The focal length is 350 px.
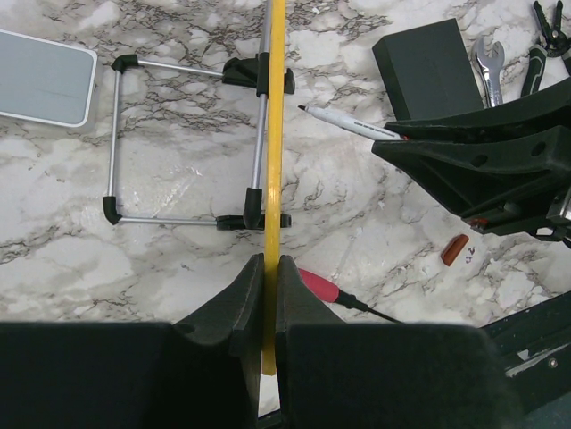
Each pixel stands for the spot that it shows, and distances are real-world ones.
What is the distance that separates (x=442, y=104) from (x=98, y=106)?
0.353m

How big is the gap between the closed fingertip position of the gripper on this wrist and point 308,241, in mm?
221

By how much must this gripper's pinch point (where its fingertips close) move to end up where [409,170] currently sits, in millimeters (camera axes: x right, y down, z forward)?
(95, -55, 108)

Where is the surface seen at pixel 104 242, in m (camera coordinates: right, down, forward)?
(-0.169, 0.022, 0.319)

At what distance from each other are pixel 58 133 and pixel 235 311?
1.026 feet

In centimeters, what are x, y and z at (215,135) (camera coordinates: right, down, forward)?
(-7.2, -8.3, 34.6)

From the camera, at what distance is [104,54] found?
32.3cm

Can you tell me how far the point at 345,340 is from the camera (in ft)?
0.108

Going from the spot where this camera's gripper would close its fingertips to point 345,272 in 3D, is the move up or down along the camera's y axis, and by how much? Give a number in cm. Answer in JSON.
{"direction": "down", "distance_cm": 3.8}

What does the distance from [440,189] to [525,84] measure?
31.1 centimetres

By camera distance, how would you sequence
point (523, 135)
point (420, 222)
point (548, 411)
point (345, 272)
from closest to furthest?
point (523, 135) → point (345, 272) → point (420, 222) → point (548, 411)

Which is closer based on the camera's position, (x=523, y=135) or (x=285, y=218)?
(x=523, y=135)

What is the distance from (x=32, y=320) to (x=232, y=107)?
0.266 meters

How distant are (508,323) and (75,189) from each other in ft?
1.664

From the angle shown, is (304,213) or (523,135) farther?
(304,213)

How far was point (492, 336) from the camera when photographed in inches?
16.73

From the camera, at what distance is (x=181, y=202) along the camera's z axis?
0.337 m

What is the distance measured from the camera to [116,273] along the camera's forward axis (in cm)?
32.1

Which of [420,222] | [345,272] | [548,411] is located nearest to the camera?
[345,272]

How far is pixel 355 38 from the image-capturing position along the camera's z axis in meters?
0.387

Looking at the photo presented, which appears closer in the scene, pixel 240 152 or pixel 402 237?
pixel 240 152

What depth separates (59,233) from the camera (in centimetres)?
31.0

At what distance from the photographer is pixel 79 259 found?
1.029 ft

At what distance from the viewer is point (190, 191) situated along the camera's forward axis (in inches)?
13.34

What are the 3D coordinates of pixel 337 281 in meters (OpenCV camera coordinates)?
(0.053, 0.067, 0.375)

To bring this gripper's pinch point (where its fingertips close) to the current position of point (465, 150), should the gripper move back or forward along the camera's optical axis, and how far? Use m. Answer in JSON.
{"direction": "forward", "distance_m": 0.056}

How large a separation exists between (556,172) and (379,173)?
0.233 meters
